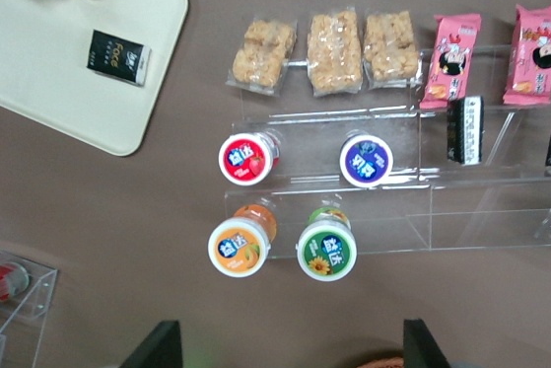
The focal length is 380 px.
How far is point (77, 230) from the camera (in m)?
0.596
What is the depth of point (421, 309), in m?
0.601
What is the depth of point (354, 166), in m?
0.396
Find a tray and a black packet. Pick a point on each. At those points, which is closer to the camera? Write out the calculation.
Tray: pixel (49, 86), depth ≈ 55.7 cm
Black packet: pixel (465, 112), depth ≈ 40.9 cm
Comparison: 40.9 < 55.7
Closer to the camera: black packet
